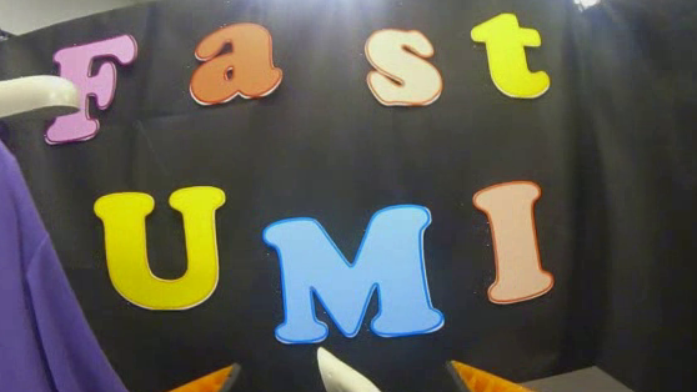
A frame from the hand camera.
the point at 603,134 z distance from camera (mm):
822
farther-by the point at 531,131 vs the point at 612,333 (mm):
170
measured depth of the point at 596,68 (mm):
843
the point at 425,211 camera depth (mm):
853
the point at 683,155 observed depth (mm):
604
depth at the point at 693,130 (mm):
574
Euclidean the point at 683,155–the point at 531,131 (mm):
373
